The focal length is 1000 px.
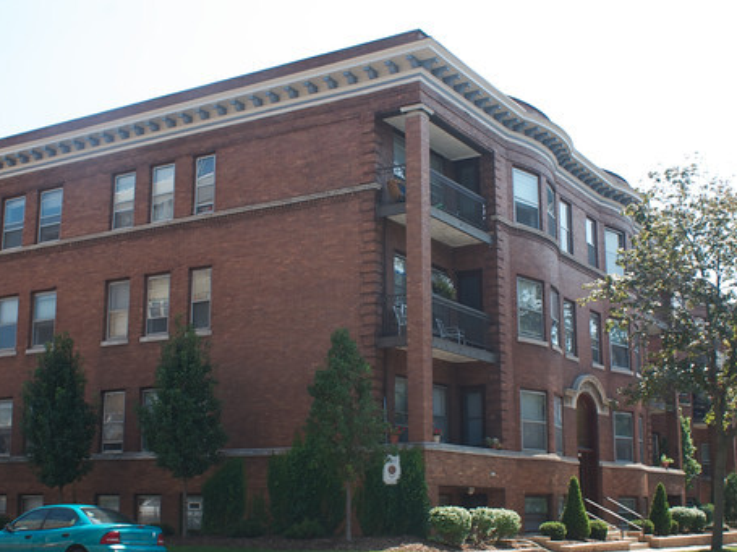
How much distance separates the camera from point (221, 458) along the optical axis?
26474 mm

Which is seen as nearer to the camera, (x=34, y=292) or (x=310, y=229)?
(x=310, y=229)

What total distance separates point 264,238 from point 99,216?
6827 mm

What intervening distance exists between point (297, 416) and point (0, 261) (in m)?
13.5

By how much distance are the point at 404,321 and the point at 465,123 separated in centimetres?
642

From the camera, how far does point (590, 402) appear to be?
34.5 m

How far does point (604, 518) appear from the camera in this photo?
33.8 m

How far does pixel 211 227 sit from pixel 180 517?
8.38 m

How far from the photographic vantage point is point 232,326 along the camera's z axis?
93.7 ft

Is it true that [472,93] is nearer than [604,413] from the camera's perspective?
Yes

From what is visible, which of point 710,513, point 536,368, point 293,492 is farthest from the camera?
point 710,513

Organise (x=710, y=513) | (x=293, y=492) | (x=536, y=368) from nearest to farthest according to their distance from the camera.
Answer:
(x=293, y=492), (x=536, y=368), (x=710, y=513)

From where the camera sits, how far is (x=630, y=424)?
122 ft

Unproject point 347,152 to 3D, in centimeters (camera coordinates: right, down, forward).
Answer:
(-58, -339, 2753)

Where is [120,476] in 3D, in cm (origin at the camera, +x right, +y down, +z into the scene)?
(-731, 593, 2945)

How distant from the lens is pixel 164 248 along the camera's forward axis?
3041 centimetres

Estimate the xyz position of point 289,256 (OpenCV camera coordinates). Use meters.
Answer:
(-2.22, -0.54, 27.93)

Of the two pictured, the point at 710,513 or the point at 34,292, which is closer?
the point at 34,292

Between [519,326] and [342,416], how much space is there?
8.57 metres

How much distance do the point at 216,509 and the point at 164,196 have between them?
9.96m

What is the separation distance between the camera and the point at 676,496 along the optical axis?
40.7 m

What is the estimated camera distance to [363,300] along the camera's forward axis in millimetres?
26184

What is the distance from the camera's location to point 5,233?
114 ft
